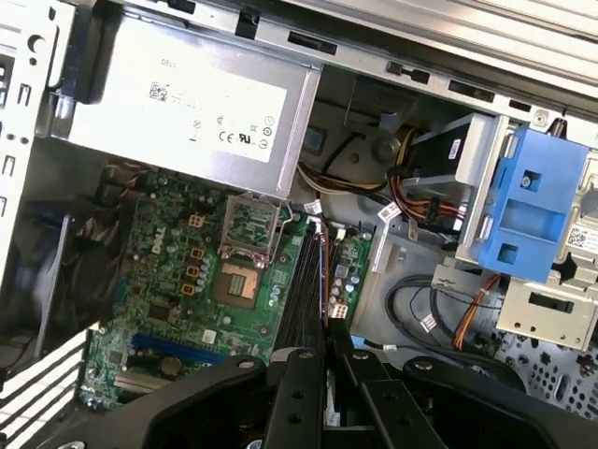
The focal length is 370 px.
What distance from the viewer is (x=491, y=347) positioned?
37.7cm

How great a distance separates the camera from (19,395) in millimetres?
271

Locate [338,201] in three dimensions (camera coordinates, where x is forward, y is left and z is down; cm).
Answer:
(36.9, -3.9, -2.7)

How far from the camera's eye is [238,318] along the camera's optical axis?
36.8 cm

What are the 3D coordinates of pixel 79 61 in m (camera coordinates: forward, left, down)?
(0.194, 0.117, -0.089)

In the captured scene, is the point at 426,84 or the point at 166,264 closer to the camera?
the point at 426,84

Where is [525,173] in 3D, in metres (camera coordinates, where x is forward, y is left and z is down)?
(0.213, -0.131, -0.032)

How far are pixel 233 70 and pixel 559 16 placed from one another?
0.568 feet

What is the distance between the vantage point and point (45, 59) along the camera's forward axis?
18.9 centimetres

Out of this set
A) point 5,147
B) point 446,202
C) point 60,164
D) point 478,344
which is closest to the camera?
point 5,147

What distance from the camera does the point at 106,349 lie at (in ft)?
1.202

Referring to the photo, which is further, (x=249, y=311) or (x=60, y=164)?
(x=249, y=311)

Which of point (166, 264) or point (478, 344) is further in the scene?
point (478, 344)

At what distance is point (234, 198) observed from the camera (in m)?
0.333

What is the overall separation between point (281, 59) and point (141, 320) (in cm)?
28.5

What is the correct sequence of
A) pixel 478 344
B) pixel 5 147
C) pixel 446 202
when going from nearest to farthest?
pixel 5 147 < pixel 446 202 < pixel 478 344

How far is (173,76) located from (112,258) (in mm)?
157

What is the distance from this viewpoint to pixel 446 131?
0.248 meters

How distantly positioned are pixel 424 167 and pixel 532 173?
78mm

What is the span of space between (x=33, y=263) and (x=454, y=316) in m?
0.371

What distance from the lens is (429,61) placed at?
0.196 meters

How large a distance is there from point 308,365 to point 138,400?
0.047m

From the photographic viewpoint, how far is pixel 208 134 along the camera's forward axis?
0.211 meters
